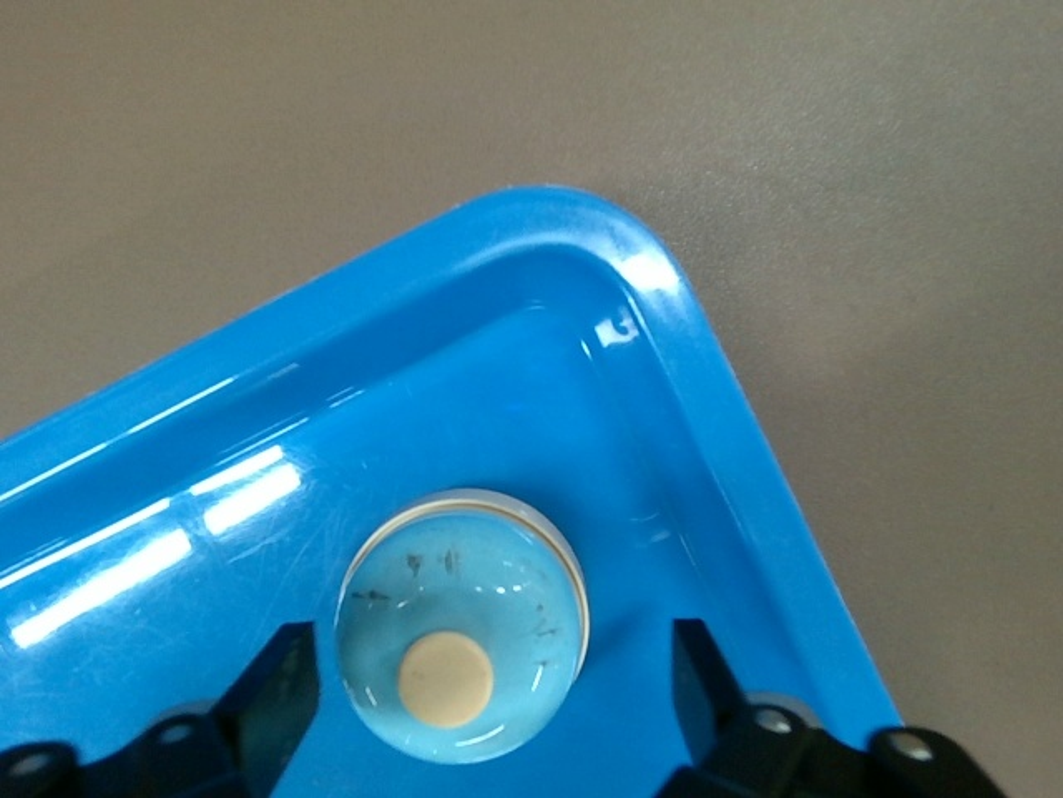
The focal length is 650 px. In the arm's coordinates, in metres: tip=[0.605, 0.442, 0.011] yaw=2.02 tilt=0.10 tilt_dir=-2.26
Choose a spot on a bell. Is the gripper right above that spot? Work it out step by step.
Bell: at (460, 624)
Spot straight below the gripper: (493, 635)
Offset right in the picture ≈ -0.004 m
Offset up in the picture ≈ 0.013 m
Picture right, in the arm's axes = (cos(yaw), sin(yaw)) = (cos(2.02), sin(2.02)) = (-0.434, 0.901)
Picture up, in the arm's axes = (-sin(yaw), cos(yaw)) = (-0.901, -0.434)
Move = offset right · picture right + offset up · picture up = -0.004 · (-0.434, 0.901) + 0.013 · (-0.901, -0.434) = (-0.010, -0.009) m
Target = tip + move = (0.605, 0.442) + (-0.010, -0.009) = (0.595, 0.433) m
Distance to move = √((-0.010)² + (-0.009)²) = 0.013 m
Lined up (within 0.02 m)? 0.013 < 0.02, so yes
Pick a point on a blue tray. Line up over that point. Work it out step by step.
Blue tray: at (698, 383)
Spot straight below the gripper: (493, 635)
Offset right in the picture ≈ 0.048 m
Offset up in the picture ≈ 0.063 m
Picture right, in the arm's axes = (cos(yaw), sin(yaw)) = (cos(2.02), sin(2.02)) = (-0.434, 0.901)
Picture up, in the arm's axes = (-sin(yaw), cos(yaw)) = (-0.901, -0.434)
Move = offset right · picture right + offset up · picture up = 0.048 · (-0.434, 0.901) + 0.063 · (-0.901, -0.434) = (-0.078, 0.016) m
Target = tip + move = (0.605, 0.442) + (-0.078, 0.016) = (0.527, 0.458) m
Distance to move = √((-0.078)² + 0.016²) = 0.080 m
Lined up before moving (within 0.02 m)? 0.080 ≥ 0.02, so no
